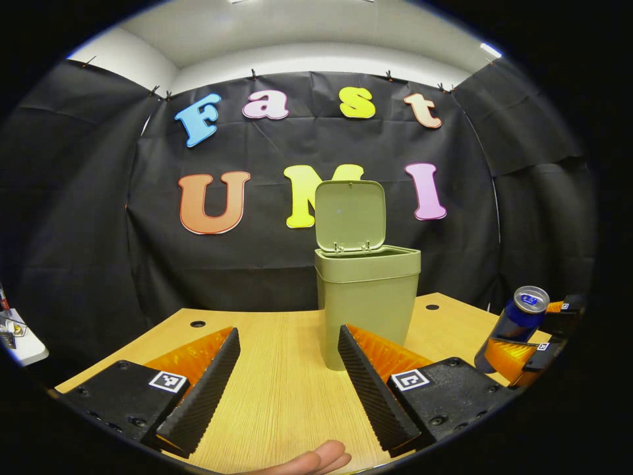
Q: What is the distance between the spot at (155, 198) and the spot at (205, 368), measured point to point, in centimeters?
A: approximately 88.0 centimeters
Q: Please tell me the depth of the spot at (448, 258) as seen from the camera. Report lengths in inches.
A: approximately 32.4 inches
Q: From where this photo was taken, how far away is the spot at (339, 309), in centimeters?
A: approximately 32.1 centimeters
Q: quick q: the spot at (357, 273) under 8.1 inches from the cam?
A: no
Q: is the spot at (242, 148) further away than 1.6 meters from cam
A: no
